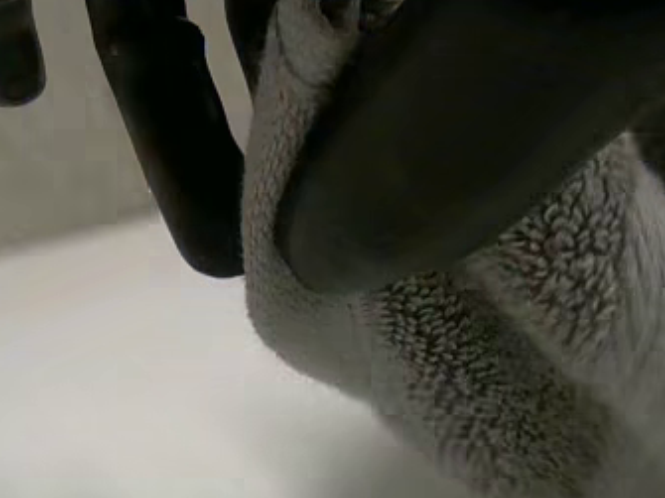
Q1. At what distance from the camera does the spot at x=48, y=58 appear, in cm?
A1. approximately 64.7 cm

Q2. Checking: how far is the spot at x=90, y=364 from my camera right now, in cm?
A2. approximately 49.4 cm

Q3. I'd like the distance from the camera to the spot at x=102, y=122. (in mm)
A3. approximately 687 mm

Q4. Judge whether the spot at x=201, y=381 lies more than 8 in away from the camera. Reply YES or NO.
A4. YES

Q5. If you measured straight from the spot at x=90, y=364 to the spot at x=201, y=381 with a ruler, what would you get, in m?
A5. approximately 0.084 m

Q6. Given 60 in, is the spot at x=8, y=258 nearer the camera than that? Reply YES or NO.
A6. YES

